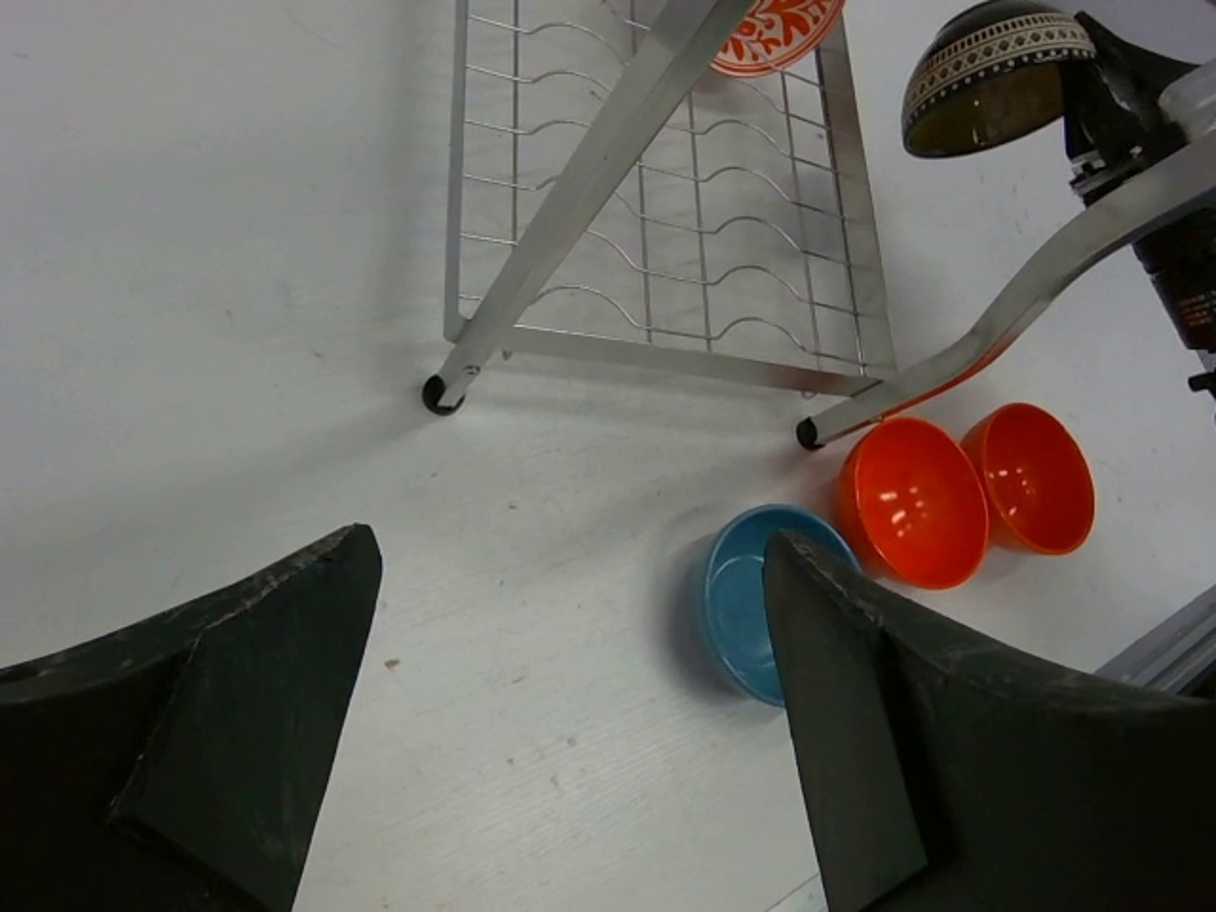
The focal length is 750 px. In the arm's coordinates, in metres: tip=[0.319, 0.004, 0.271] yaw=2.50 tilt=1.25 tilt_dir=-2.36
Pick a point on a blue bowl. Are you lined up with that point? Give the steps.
Blue bowl: pixel (732, 616)
Spot straight below the gripper: (382, 649)
Error right in the picture ≈ 0.204 m
Error up in the picture ≈ 0.028 m
Picture right, in the arm's axes = (cos(yaw), sin(yaw)) = (cos(2.50), sin(2.50)) = (-0.801, 0.598)
Picture up, in the arm's axes = (-sin(yaw), cos(yaw)) = (-0.598, -0.801)
Move = error right × picture right + error up × picture up = 0.204 × (-0.801, 0.598) + 0.028 × (-0.598, -0.801) = (-0.180, 0.100) m
New position = tip + move = (0.319, 0.004) + (-0.180, 0.100) = (0.139, 0.104) m
Length of the move = √((-0.180)² + 0.100²) = 0.206 m
Lined up (within 0.02 m)? 0.206 ≥ 0.02, so no
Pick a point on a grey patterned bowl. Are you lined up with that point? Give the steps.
Grey patterned bowl: pixel (985, 84)
Spot straight below the gripper: (382, 649)
Error right in the picture ≈ 0.285 m
Error up in the picture ≈ 0.317 m
Picture right, in the arm's axes = (cos(yaw), sin(yaw)) = (cos(2.50), sin(2.50)) = (-0.801, 0.598)
Picture up, in the arm's axes = (-sin(yaw), cos(yaw)) = (-0.598, -0.801)
Move = error right × picture right + error up × picture up = 0.285 × (-0.801, 0.598) + 0.317 × (-0.598, -0.801) = (-0.418, -0.083) m
New position = tip + move = (0.319, 0.004) + (-0.418, -0.083) = (-0.099, -0.079) m
Length of the move = √((-0.418)² + (-0.083)²) = 0.426 m
Lined up (within 0.02 m)? 0.426 ≥ 0.02, so no
